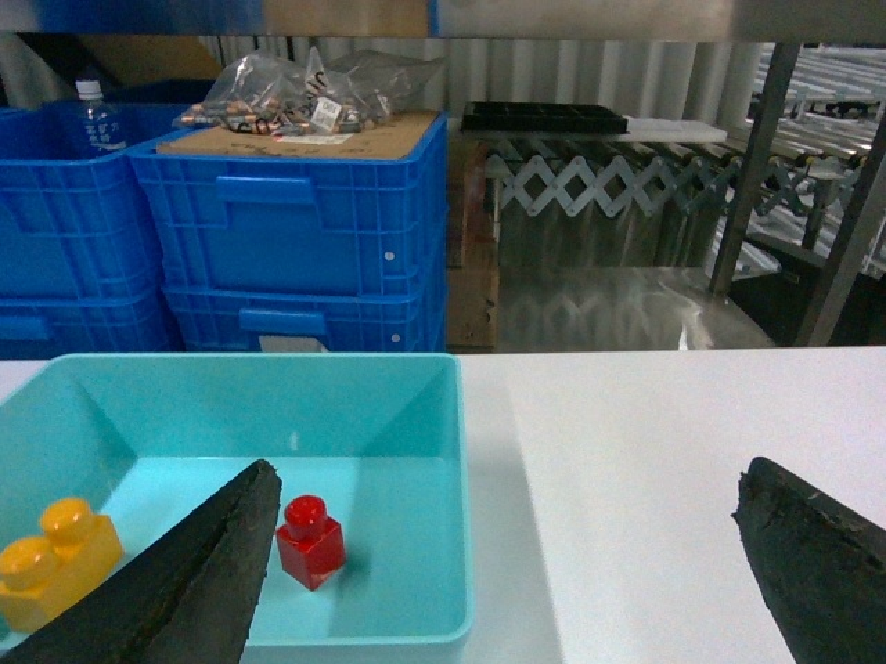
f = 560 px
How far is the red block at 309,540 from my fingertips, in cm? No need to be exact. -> 29 centimeters.
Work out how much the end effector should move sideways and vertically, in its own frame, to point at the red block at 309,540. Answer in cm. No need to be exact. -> 10 centimeters left, then 21 centimeters down.
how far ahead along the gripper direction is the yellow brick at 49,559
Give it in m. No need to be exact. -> 0.14 meters.
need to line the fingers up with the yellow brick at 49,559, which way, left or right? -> Left.
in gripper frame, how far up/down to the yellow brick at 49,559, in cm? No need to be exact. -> 20 centimeters down.
